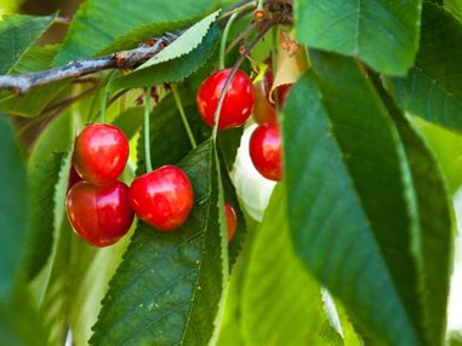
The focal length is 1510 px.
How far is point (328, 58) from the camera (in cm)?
41.3
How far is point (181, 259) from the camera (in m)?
0.465
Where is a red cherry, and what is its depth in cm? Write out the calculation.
Position in the image: (100, 212)
Opposite edges: (68, 195), (129, 229)
Span in the image = sqrt((129 - 68)^2 + (229 - 195)^2) = 70 px
True span ≈ 2.1 cm
Distance = focal length * true span / span in the image = 1510 * 2.1 / 70 = 45.3 cm
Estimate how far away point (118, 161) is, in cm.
45.7
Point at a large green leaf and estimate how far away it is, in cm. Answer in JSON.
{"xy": [126, 15], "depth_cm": 53.4}
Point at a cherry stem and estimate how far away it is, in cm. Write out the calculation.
Position in the image: (233, 73)
Opposite edges: (211, 137), (268, 21)
Span in the image = sqrt((268 - 211)^2 + (137 - 21)^2) = 129 px
True span ≈ 4.2 cm
Distance = focal length * true span / span in the image = 1510 * 4.2 / 129 = 49.2 cm
